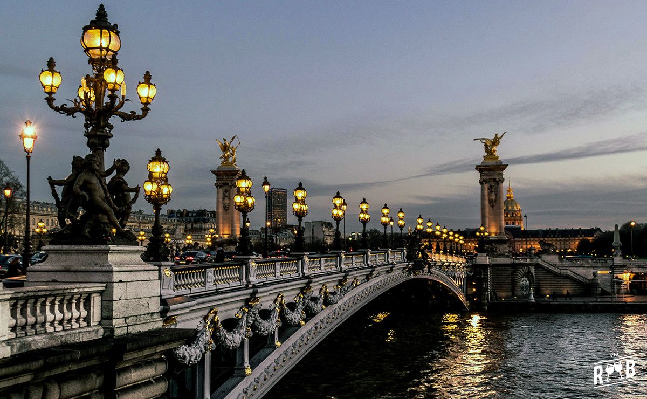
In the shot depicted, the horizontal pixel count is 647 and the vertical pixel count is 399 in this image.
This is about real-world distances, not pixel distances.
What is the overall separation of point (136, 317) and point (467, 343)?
4196cm

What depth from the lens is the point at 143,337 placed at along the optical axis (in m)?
10.8

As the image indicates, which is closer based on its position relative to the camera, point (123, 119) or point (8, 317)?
point (8, 317)

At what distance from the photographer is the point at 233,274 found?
61.4 ft

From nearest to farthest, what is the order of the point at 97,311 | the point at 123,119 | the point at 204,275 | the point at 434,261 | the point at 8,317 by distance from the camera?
the point at 8,317 < the point at 97,311 < the point at 123,119 < the point at 204,275 < the point at 434,261

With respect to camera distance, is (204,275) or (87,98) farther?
(204,275)

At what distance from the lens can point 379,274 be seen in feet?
127

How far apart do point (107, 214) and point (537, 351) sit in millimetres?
41134

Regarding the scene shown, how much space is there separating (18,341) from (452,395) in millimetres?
28422

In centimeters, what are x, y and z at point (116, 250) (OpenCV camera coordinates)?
(-341, 85, 1080)

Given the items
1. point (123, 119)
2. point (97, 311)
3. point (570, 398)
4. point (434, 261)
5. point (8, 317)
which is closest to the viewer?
point (8, 317)

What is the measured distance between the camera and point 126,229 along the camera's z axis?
11805 mm

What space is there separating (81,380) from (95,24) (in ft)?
20.9

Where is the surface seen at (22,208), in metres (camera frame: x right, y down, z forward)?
(-35.78, 1.06, 78.12)

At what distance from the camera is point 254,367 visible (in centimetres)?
2122

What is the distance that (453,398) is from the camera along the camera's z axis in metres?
33.2

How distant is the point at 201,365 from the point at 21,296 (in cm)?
877

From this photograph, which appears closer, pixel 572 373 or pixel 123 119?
pixel 123 119

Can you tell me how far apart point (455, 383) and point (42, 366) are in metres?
30.9

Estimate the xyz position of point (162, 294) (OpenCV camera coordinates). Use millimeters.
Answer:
(-3242, 1917, 13219)

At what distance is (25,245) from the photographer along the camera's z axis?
808 inches

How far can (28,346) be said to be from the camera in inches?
345

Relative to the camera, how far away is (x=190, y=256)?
42.2 m
